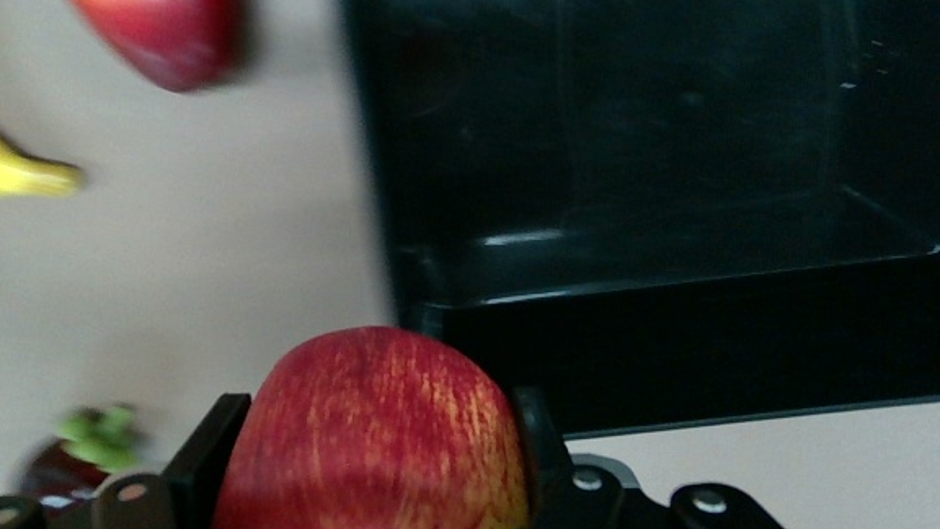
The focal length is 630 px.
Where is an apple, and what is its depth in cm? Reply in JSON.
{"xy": [376, 453], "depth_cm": 11.0}
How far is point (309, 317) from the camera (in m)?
0.38
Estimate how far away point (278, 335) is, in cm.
38.0
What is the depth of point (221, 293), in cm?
36.8
